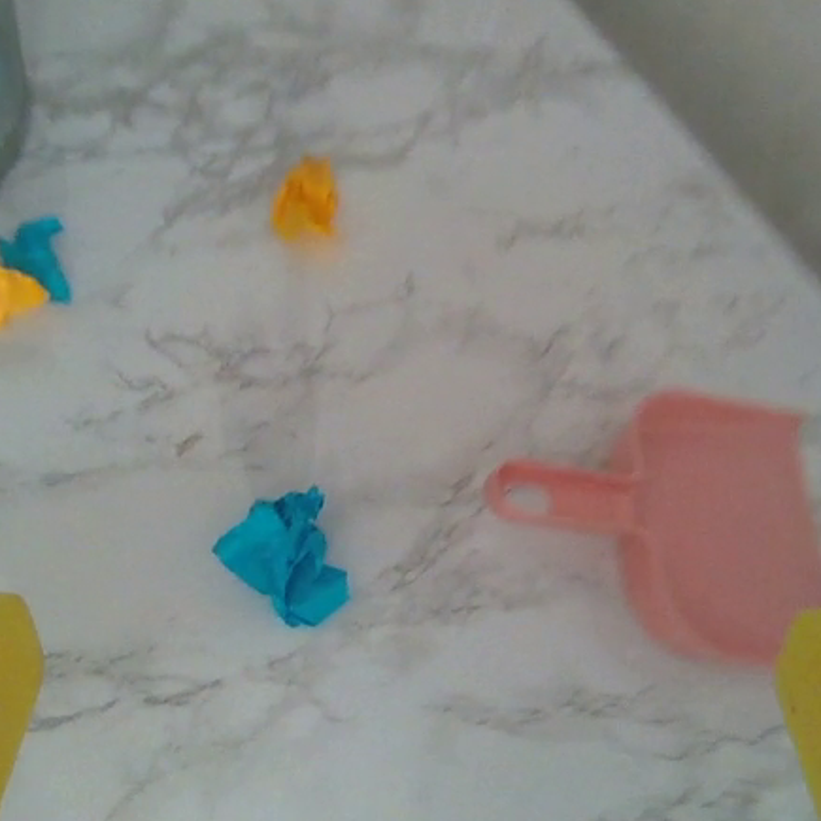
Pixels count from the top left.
When shrinking the frame from the left edge only, which survives the crop longest, the orange scrap at (x=304, y=201) or the pink dustpan?
the pink dustpan
Making a two-panel strip of the pink dustpan and the orange scrap at (x=304, y=201) arranged as they are in the photo, which panel goes on the right, the orange scrap at (x=304, y=201) or the pink dustpan?
the pink dustpan
Would the blue scrap at (x=285, y=557) be on the left or right hand side of a person looking over the camera's shoulder?
left
If this photo were rotated 180 degrees, which would then sit nearer the top edge, the pink dustpan or the orange scrap at (x=304, y=201)?
the pink dustpan
